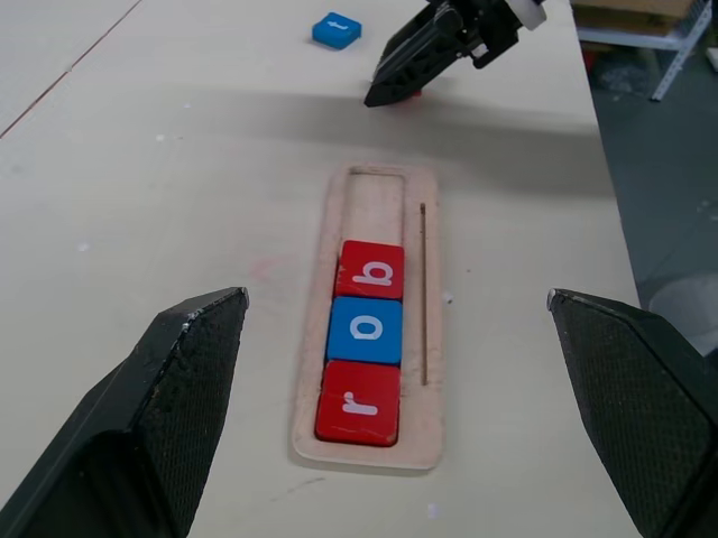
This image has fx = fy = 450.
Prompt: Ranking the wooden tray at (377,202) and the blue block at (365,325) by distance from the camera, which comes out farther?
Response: The wooden tray.

